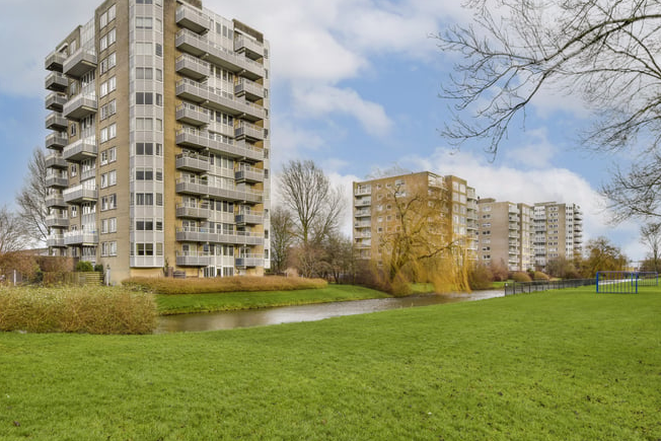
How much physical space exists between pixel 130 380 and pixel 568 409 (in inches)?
262

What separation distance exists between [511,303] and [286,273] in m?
29.1

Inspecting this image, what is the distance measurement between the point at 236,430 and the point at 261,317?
68.1 feet

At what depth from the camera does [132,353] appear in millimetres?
9395

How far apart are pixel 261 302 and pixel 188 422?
2868cm

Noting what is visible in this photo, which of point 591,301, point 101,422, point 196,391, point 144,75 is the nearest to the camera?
point 101,422

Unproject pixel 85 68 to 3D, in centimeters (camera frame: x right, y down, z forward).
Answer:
(-2590, -1607, 4463)

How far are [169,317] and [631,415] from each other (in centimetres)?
2460

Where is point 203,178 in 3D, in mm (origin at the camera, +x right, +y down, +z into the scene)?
(-13103, -4270, 43754)

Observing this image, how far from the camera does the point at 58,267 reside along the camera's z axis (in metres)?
38.9

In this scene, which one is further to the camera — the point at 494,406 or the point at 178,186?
the point at 178,186

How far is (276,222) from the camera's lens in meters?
61.8

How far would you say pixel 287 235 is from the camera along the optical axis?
60.9 meters

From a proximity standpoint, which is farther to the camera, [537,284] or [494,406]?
[537,284]

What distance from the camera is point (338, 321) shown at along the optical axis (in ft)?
51.3

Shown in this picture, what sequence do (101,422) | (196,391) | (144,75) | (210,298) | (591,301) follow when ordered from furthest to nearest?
(144,75)
(210,298)
(591,301)
(196,391)
(101,422)

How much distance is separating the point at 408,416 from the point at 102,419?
12.8ft

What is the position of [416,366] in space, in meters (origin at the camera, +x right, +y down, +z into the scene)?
(1.62, 2.77, 8.16)

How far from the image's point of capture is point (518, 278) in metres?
78.2

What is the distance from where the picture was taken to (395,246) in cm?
4410

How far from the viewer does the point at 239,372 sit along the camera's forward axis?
7.66 metres

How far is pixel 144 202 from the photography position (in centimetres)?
3845
